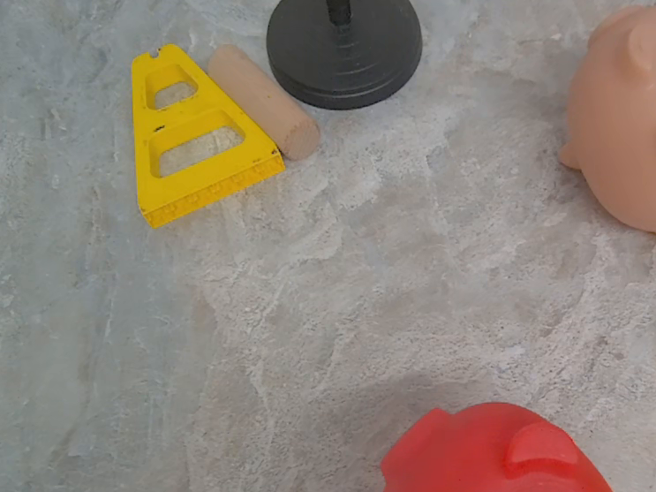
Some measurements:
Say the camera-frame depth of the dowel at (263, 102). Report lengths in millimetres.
Its depth is about 430 mm.

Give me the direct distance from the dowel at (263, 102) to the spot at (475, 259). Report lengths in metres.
My estimate is 0.17 m.

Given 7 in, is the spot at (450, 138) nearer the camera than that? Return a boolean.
false

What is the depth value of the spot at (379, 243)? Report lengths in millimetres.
Its depth is about 385 mm.

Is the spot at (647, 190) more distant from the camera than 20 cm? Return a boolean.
true

